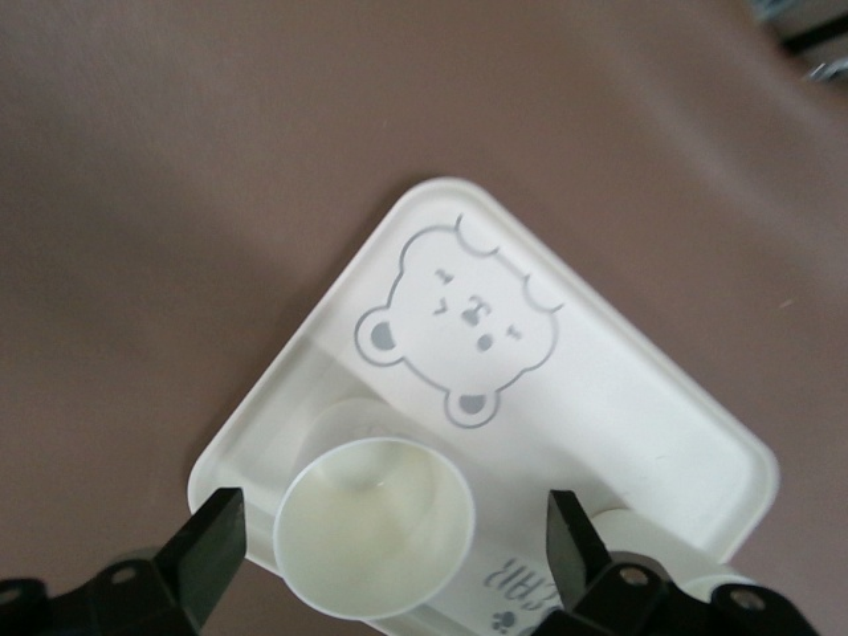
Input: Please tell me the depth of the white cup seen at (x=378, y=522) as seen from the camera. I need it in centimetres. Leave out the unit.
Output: 25.0
